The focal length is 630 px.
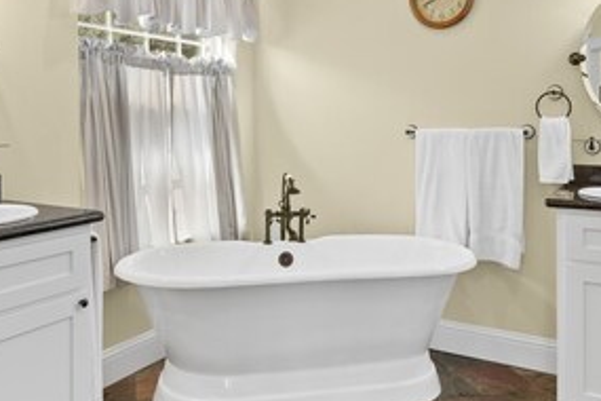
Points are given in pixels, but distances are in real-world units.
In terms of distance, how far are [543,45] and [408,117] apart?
0.80m

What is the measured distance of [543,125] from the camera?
3104 mm

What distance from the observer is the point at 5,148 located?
2.54m

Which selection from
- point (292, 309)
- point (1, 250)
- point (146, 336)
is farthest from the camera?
point (146, 336)

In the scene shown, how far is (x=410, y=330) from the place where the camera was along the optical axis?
9.71 feet

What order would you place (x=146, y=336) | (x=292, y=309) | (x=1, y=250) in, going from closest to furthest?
(x=1, y=250), (x=292, y=309), (x=146, y=336)

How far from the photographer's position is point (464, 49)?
3.41 metres

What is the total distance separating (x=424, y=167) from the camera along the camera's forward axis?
3.51m

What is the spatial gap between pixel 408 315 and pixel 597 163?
1215mm

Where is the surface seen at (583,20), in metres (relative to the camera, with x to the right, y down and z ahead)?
(1.40, -0.90, 3.11)

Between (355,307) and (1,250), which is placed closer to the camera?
(1,250)

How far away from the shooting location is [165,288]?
102 inches

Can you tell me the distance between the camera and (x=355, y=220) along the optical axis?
3.85 meters

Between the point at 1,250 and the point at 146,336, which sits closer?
the point at 1,250

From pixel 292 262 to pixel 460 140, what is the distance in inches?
43.7

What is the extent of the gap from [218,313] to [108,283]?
2.20ft

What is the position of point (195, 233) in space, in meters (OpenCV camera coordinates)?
(-0.59, 0.17, 3.55)

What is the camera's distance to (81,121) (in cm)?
285

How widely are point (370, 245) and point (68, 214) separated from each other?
5.76 feet

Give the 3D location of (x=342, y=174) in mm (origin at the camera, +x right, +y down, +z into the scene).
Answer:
(248, -174, 3846)

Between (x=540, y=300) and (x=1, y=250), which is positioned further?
(x=540, y=300)

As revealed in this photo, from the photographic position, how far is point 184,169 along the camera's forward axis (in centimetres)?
345

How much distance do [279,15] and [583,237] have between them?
223 centimetres
